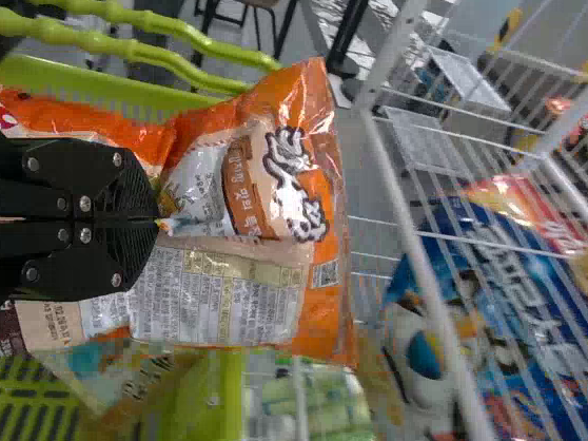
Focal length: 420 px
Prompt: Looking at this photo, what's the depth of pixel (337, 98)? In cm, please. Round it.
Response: Its depth is about 250 centimeters.

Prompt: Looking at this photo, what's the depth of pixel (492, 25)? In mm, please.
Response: Looks like 2181 millimeters.

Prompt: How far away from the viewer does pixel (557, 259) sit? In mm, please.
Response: About 391 millimeters.

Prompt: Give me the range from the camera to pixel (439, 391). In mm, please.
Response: Roughly 422 millimeters from the viewpoint.

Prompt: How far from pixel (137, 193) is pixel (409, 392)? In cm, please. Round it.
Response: About 40 centimeters apart.

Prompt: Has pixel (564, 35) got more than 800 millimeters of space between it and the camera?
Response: yes

